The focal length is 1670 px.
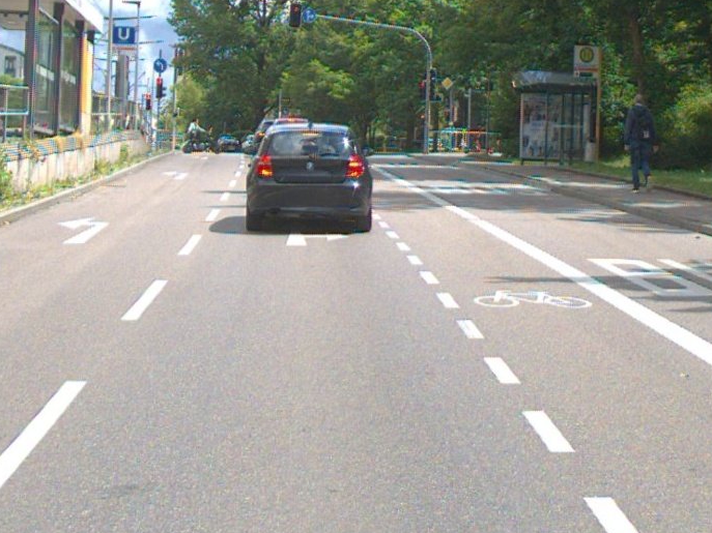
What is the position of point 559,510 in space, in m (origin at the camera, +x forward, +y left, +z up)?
(6.63, -0.80, -0.91)

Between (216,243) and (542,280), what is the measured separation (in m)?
5.57

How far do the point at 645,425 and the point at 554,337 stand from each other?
3400 millimetres

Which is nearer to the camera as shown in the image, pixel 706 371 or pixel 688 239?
pixel 706 371

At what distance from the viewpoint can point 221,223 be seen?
24411 mm

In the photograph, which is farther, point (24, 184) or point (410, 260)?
point (24, 184)

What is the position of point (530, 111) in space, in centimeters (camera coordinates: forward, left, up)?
(5392, -564, 479)

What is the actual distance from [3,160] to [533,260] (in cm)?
1036

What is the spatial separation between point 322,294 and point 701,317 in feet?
11.2

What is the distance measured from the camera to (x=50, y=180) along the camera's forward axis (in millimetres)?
31633

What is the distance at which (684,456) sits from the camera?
305 inches

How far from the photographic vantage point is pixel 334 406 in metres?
9.01

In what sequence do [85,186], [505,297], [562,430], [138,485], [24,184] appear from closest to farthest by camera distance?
[138,485] < [562,430] < [505,297] < [24,184] < [85,186]

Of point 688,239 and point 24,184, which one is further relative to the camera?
point 24,184

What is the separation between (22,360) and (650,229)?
1507 cm

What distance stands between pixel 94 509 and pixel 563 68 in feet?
176

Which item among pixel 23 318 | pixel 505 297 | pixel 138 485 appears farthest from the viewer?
pixel 505 297

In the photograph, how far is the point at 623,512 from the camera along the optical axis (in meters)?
6.62

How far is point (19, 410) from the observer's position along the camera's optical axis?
351 inches

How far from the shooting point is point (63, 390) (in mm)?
9546

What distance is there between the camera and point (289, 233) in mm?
22427

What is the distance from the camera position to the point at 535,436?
8205 mm

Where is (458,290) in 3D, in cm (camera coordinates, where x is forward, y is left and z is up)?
(1519, -93, -20)
